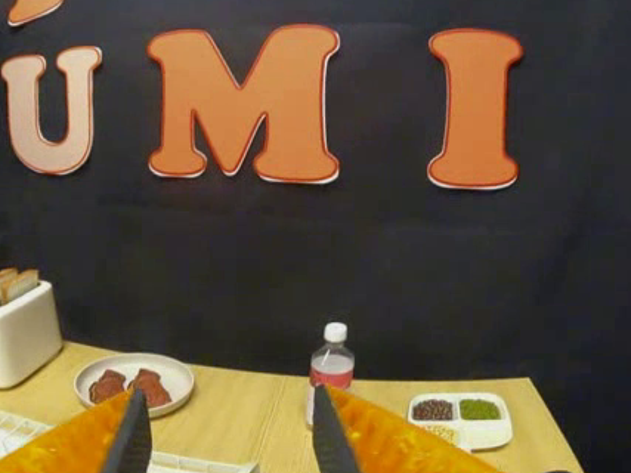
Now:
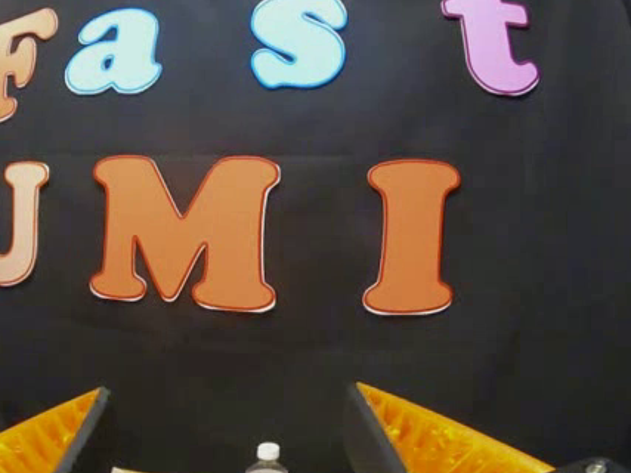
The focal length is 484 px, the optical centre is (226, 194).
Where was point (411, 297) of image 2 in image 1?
[477, 171]
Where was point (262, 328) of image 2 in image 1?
[326, 201]
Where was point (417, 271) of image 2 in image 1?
[482, 142]
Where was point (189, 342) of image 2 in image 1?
[253, 217]
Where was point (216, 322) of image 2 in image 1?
[279, 196]
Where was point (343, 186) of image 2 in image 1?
[404, 54]
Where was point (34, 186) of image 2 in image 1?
[87, 70]
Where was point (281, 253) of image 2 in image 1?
[343, 121]
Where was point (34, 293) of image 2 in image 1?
[92, 179]
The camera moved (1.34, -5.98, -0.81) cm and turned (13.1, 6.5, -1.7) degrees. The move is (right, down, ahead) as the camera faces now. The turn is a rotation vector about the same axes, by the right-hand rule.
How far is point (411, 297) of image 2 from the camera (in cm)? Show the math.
Same point in image 1: (477, 171)
Lens distortion: too large to triangulate
Estimated depth ≈ 72.2 cm
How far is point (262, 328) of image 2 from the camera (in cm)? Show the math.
Same point in image 1: (326, 201)
Lens distortion: too large to triangulate
Estimated depth ≈ 77.4 cm
